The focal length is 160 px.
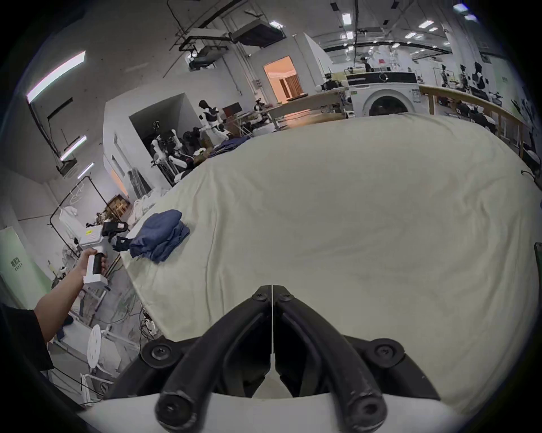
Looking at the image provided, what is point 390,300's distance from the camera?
128 millimetres

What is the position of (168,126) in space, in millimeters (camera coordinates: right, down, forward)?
(-3702, -3271, 4447)

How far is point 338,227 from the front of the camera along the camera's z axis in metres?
0.232

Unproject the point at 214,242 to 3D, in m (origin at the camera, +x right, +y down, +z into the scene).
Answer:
(-0.119, 0.053, 0.320)

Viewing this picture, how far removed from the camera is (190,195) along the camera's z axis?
0.610m

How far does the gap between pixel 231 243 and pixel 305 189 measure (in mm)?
190

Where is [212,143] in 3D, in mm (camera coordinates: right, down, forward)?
(-1812, -2247, 4424)

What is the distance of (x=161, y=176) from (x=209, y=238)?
409.2cm

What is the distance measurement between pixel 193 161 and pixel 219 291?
10.197 ft

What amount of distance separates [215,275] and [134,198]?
4.843 metres

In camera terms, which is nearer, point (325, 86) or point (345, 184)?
point (345, 184)

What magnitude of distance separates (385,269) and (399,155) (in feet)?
1.083

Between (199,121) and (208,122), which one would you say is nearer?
(208,122)

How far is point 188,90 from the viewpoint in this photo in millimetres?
3475

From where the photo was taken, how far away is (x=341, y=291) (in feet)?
0.534

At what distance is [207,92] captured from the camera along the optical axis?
3957 mm

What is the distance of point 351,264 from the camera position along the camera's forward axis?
0.595 feet

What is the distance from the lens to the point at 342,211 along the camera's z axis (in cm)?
25.4

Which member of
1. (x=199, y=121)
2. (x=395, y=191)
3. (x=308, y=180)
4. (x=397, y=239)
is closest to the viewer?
(x=397, y=239)

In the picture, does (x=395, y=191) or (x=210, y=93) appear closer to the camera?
(x=395, y=191)

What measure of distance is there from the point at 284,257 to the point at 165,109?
597.0 centimetres

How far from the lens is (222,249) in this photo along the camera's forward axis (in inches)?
11.54

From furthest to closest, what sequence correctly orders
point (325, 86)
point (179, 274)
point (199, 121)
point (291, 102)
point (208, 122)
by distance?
point (199, 121), point (208, 122), point (325, 86), point (291, 102), point (179, 274)
